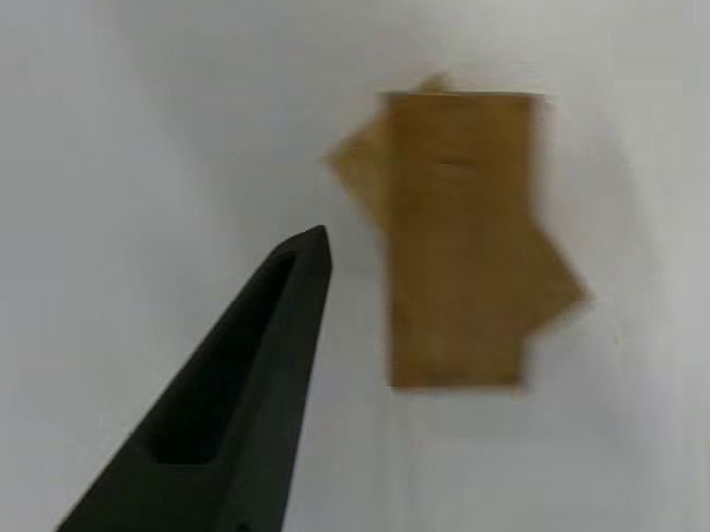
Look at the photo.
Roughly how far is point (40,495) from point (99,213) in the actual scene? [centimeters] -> About 9.0 cm.
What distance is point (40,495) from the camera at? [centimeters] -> About 22.8 cm.
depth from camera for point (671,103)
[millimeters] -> About 186 mm.
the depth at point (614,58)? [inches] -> About 7.3 in.
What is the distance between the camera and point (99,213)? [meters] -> About 0.206 m.
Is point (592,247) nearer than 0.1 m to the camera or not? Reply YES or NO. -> NO.
